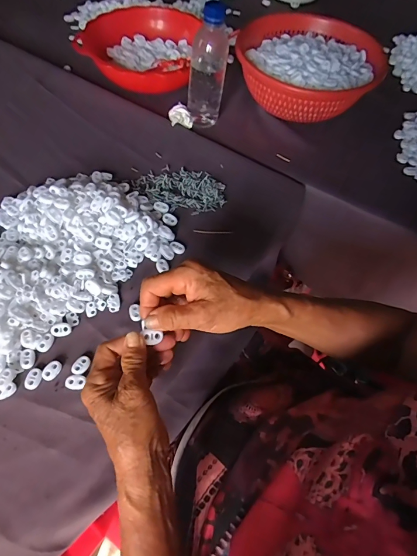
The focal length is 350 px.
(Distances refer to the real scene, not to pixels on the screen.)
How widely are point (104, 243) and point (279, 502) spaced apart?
0.35m

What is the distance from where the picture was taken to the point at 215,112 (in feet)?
2.17

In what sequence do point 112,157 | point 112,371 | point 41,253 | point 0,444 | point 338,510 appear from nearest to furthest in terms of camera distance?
point 338,510
point 112,371
point 0,444
point 41,253
point 112,157

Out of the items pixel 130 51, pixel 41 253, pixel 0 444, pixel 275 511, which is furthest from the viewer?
pixel 130 51

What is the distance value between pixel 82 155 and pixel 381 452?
0.55 m

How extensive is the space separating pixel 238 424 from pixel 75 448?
16.5cm

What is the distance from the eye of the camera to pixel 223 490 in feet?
0.99

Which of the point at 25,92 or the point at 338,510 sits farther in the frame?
the point at 25,92

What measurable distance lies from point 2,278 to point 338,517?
401 millimetres

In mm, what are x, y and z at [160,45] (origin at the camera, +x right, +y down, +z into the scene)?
(-101, -475, 734)

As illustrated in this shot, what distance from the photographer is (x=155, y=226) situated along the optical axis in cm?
47.5

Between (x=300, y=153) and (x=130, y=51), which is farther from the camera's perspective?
(x=130, y=51)

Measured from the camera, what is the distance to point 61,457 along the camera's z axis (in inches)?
12.83

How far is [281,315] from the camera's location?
1.057ft

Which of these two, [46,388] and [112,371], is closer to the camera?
[112,371]

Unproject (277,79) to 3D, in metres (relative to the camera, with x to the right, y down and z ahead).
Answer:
(0.112, -0.326, 0.596)

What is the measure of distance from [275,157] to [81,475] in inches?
21.53

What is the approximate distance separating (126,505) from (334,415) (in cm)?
18.6

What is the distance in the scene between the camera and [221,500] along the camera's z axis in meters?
0.29

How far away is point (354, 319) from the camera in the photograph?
357 mm

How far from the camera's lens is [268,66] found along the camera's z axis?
0.62m

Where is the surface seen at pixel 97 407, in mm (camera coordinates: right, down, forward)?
(-91, 106, 273)

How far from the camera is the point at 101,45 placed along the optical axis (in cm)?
70.4
